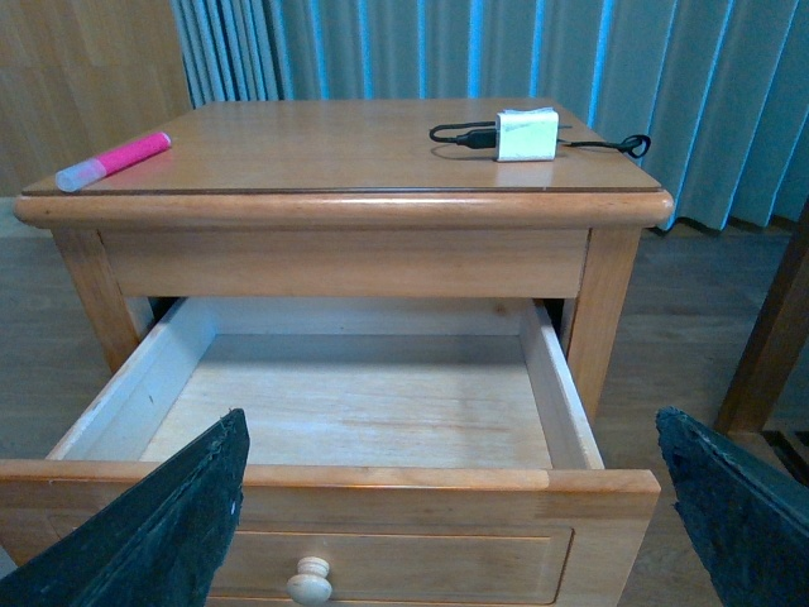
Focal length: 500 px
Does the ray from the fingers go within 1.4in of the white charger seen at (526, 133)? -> No.
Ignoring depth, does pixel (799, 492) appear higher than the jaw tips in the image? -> No.
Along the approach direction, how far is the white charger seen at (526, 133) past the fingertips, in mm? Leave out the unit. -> 348
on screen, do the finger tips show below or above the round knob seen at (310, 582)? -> Above.
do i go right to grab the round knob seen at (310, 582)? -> No.
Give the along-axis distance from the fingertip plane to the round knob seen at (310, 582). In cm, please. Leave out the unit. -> 8.6
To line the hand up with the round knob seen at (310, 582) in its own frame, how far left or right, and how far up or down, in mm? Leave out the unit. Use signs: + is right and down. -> (-60, 197)
